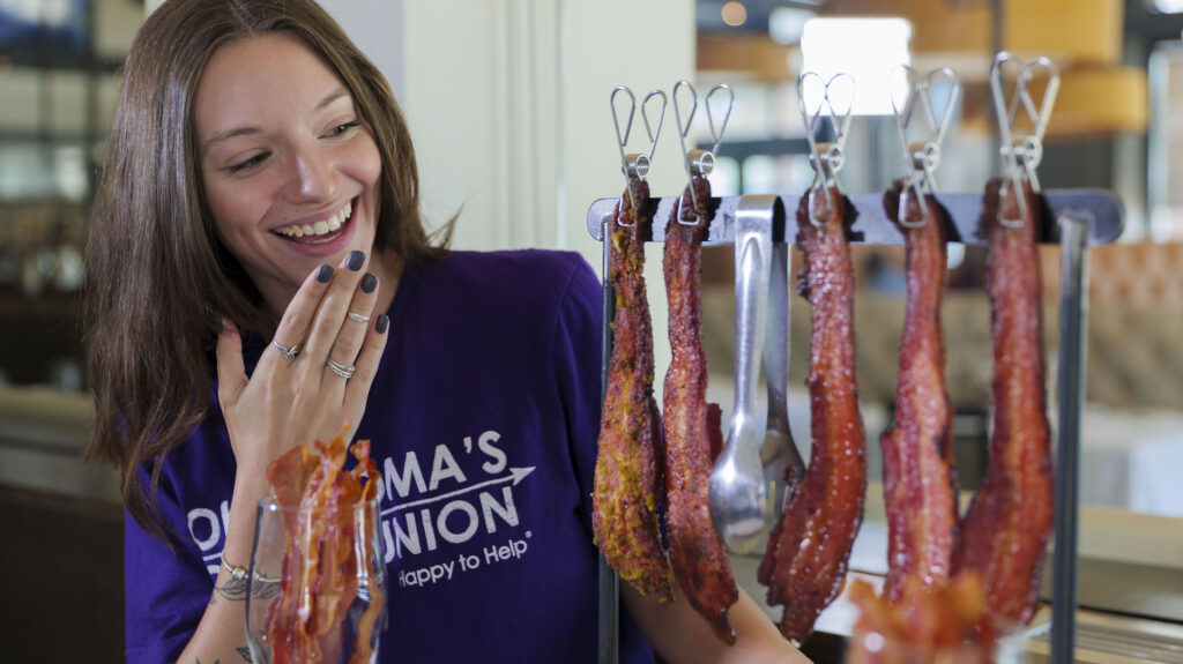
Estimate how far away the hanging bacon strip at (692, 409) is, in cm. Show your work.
Endpoints: (692, 178), (724, 642)
Physical size ≈ 30.7 cm
Size in pixels = sqrt((724 - 692)^2 + (642 - 178)^2) = 465 px
Focal length ≈ 1060 px
Depth = focal length * physical size / size in pixels = 1060 * 30.7 / 465 = 70.0 cm
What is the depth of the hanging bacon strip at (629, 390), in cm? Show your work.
Endpoints: (631, 179), (655, 601)
Physical size ≈ 29.6 cm
Size in pixels = sqrt((655 - 631)^2 + (601 - 179)^2) = 423 px
Depth = focal length * physical size / size in pixels = 1060 * 29.6 / 423 = 74.2 cm
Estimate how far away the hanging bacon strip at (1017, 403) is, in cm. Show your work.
Endpoints: (1034, 193), (994, 615)
Physical size ≈ 22.6 cm
Size in pixels = sqrt((1034 - 994)^2 + (615 - 193)^2) = 424 px
Depth = focal length * physical size / size in pixels = 1060 * 22.6 / 424 = 56.5 cm
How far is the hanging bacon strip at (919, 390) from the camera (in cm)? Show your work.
Endpoints: (903, 183), (919, 582)
Physical size ≈ 22.3 cm
Size in pixels = sqrt((919 - 903)^2 + (582 - 183)^2) = 399 px
Depth = focal length * physical size / size in pixels = 1060 * 22.3 / 399 = 59.2 cm
